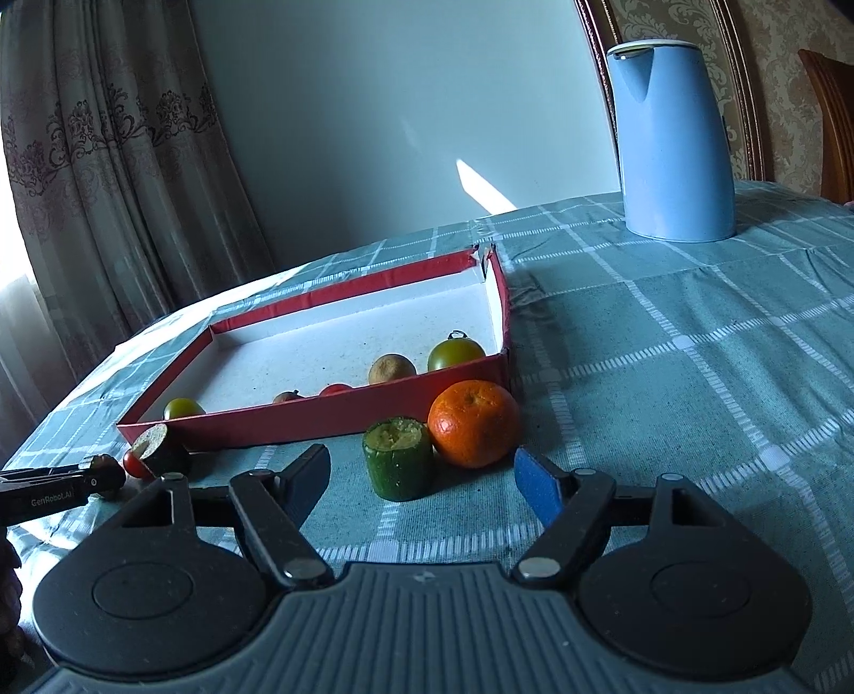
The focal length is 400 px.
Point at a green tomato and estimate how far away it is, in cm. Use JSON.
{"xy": [458, 350], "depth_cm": 21.7}
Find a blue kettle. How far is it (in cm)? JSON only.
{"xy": [671, 138], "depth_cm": 30.2}
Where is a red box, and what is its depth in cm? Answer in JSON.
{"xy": [318, 338], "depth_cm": 35.6}
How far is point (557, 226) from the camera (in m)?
0.481
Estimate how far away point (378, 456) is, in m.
0.170
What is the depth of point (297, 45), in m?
0.915
